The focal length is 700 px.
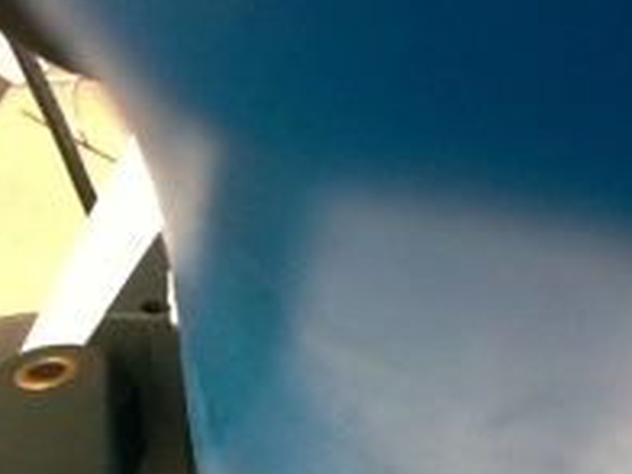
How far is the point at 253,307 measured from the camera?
62 millimetres

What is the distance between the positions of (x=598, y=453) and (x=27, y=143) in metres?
1.573

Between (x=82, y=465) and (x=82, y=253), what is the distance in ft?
1.067

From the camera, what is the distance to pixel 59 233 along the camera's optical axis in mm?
1302

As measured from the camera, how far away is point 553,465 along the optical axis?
0.207 feet

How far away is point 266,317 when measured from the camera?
6.2 cm

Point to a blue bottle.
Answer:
(565, 111)

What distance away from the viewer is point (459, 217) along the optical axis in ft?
0.167

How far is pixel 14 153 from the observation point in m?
1.465

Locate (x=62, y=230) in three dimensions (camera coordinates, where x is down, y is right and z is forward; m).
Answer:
(-0.014, -0.465, 1.306)

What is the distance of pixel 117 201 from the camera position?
39.7cm

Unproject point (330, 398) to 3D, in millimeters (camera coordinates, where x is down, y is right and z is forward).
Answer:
(14, 1, 64)

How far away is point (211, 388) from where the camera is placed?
0.073 m

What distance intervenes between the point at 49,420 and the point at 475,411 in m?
0.040
